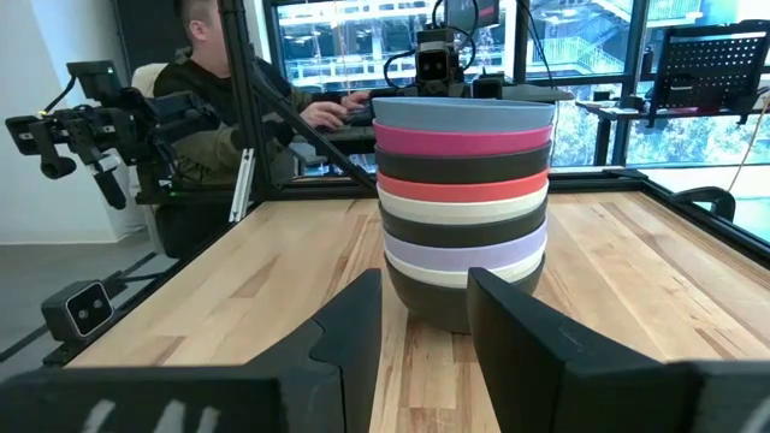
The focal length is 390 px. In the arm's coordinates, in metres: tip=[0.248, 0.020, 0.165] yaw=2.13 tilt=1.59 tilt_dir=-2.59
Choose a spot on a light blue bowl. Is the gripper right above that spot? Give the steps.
Light blue bowl: at (439, 114)
Where the gripper would land: below the picture
Error right in the picture ≈ 0.024 m
Error up in the picture ≈ 0.181 m
Picture right, in the arm's axes = (cos(yaw), sin(yaw)) = (cos(2.13), sin(2.13)) = (-0.531, 0.848)
Picture up, in the arm's axes = (-sin(yaw), cos(yaw)) = (-0.848, -0.531)
Move = error right × picture right + error up × picture up = 0.024 × (-0.531, 0.848) + 0.181 × (-0.848, -0.531) = (-0.166, -0.076) m
Goal = tip + move = (0.248, 0.020) + (-0.166, -0.076) = (0.082, -0.056) m
Length of the move = √((-0.166)² + (-0.076)²) = 0.183 m
Lined up (within 0.02 m)? 0.183 ≥ 0.02, so no
